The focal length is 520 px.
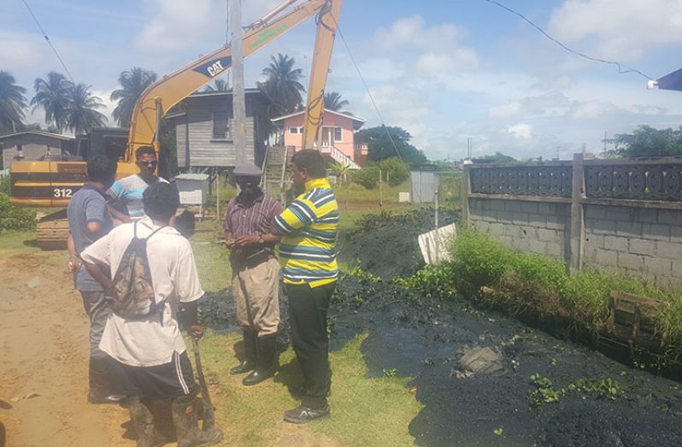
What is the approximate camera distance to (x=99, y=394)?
13.9ft

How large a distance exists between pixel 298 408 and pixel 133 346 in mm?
1331

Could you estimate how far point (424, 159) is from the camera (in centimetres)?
5469

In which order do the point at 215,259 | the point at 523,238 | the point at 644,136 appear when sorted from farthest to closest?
the point at 644,136
the point at 215,259
the point at 523,238

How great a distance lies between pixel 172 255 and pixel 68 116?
2485 inches

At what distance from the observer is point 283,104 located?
53688 millimetres

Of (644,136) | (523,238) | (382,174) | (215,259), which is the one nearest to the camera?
(523,238)

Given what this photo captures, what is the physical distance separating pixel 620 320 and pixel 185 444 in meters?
4.14

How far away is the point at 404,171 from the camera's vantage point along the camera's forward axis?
33.3 m

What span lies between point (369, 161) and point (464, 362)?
48013 millimetres

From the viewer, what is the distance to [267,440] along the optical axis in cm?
361

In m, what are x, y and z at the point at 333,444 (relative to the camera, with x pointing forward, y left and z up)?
(3.53, 0.05, -1.49)

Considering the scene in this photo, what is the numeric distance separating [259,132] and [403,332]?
20.5 metres

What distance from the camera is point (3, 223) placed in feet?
49.7

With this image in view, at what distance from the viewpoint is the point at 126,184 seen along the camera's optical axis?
15.4 feet

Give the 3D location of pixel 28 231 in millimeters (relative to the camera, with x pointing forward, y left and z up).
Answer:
(15352, 9152, -225)

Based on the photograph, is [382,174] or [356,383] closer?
[356,383]

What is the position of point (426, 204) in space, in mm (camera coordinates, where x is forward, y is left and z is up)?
(21266, -3486, 763)

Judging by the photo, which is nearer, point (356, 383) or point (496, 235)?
point (356, 383)

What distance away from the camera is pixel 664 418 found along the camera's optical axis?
12.4 ft

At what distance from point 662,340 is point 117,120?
57.8m

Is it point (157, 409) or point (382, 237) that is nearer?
point (157, 409)

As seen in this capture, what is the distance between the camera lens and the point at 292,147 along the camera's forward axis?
26.8m
